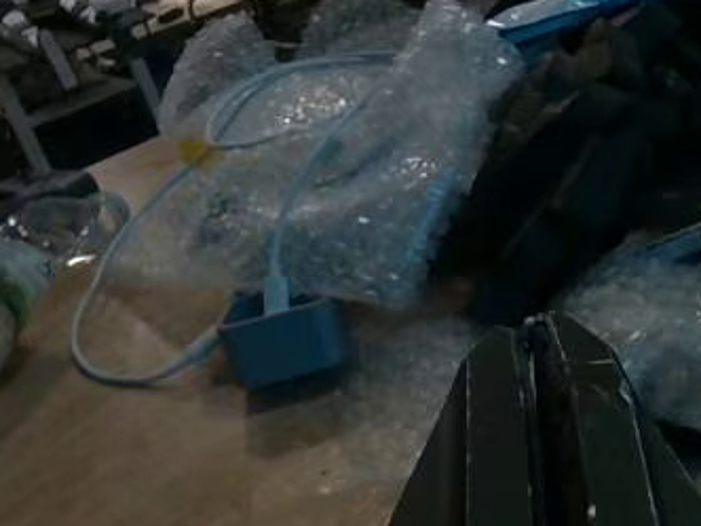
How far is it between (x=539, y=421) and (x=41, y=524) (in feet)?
0.864

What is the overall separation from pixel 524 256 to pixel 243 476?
0.121 metres

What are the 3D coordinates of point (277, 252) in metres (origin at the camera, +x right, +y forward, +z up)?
(-0.027, 0.337, 0.004)

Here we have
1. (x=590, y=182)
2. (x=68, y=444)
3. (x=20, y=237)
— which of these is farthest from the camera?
(x=20, y=237)

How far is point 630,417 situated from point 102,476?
274 millimetres

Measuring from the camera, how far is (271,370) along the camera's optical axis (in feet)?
1.065

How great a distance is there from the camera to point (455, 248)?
1.084ft

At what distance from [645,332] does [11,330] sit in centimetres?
30.8

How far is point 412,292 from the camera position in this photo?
1.050ft

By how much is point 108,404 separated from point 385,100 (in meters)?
0.165

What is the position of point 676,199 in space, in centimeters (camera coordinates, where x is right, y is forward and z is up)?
(15.1, 38.4, 2.9)

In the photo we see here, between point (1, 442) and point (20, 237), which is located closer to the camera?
point (1, 442)

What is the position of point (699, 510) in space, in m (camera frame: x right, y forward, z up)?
(0.031, 0.073, -0.022)

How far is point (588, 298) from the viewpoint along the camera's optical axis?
264mm

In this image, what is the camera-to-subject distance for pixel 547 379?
9.3 cm

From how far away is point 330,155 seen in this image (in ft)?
1.165

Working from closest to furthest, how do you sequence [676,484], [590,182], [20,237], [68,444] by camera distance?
[676,484]
[590,182]
[68,444]
[20,237]

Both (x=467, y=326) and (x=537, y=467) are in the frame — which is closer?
(x=537, y=467)

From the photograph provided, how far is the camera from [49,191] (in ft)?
1.652

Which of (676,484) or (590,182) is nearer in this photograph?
(676,484)

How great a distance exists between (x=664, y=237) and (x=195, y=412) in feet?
0.634

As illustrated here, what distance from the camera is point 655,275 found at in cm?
26.0

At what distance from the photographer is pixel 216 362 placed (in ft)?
1.186
